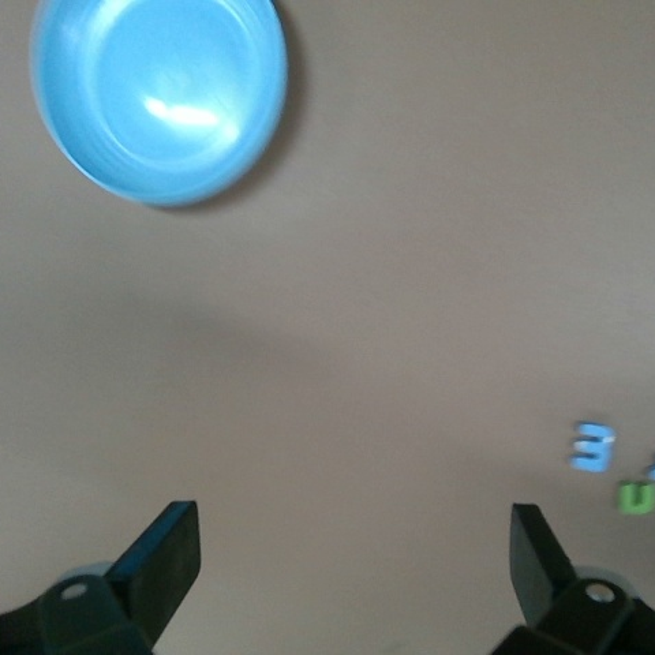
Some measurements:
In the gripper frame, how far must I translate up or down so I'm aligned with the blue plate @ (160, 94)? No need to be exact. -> 9 in up.
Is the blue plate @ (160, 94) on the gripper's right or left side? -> Left.
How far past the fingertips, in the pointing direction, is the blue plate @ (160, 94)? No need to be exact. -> 11 in.
